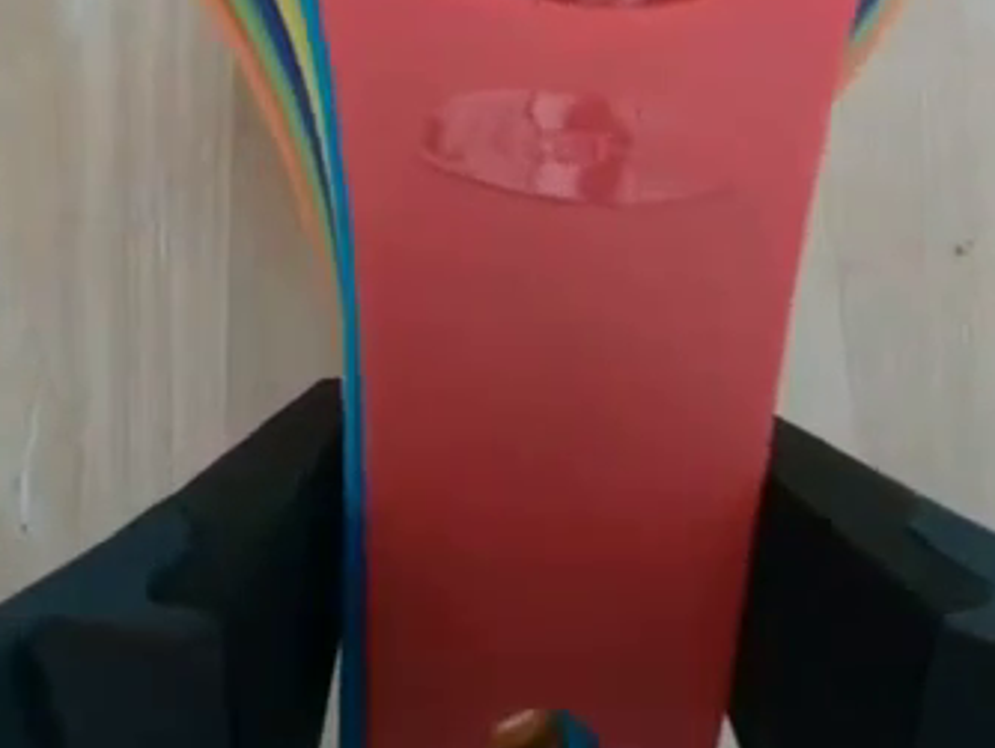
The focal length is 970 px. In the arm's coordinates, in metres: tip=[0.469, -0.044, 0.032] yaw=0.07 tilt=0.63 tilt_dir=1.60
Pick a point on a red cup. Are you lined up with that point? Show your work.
Red cup: pixel (603, 269)
Where the gripper would land if it went straight down: (499, 415)
Gap right in the image ≈ 0.003 m
Gap up in the image ≈ 0.007 m
Image right, in the arm's axes = (cos(yaw), sin(yaw)) = (cos(0.07), sin(0.07)) = (0.998, 0.070)
Image up, in the arm's axes = (-sin(yaw), cos(yaw)) = (-0.070, 0.998)
Move = gap right × image right + gap up × image up = 0.003 × (0.998, 0.070) + 0.007 × (-0.070, 0.998) = (0.003, 0.007) m
Target = tip + move = (0.469, -0.044) + (0.003, 0.007) = (0.472, -0.037) m
Distance to move = √(0.003² + 0.007²) = 0.008 m
Lined up (within 0.02 m)? 0.008 < 0.02, so yes
